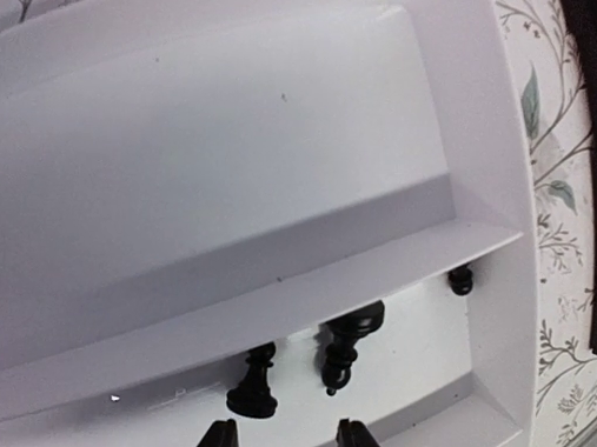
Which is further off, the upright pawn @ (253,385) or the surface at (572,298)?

The surface at (572,298).

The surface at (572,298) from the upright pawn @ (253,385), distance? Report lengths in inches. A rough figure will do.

Approximately 6 inches.

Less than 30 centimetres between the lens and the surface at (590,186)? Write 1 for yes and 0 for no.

1

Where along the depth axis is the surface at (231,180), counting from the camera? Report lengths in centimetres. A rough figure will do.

Approximately 11 centimetres.

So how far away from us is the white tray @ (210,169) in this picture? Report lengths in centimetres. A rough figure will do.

Approximately 11 centimetres.

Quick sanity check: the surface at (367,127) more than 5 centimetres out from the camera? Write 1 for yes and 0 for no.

1

